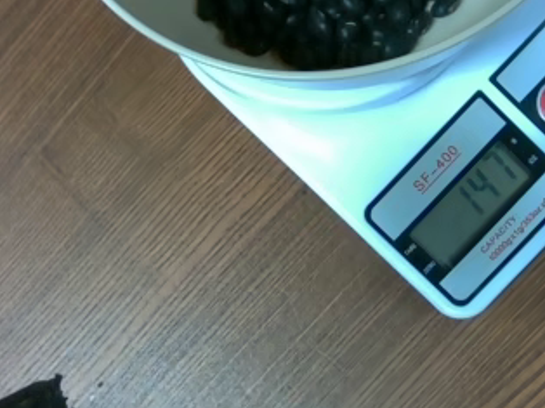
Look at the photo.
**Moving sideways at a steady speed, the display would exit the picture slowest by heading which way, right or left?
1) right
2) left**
2

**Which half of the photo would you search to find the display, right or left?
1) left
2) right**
2

